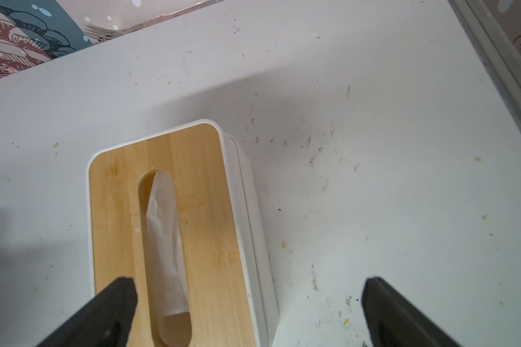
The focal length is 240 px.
Input: Counting pixel columns from the left edge, does the white tissue paper at [164, 244] come after the middle column? Answer in JSON.
Output: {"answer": "no"}
Input: To blur out the part of the white tissue paper at [164, 244] for privacy, which half of the image can stay sharp, right or left? Answer in JSON.
Output: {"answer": "right"}
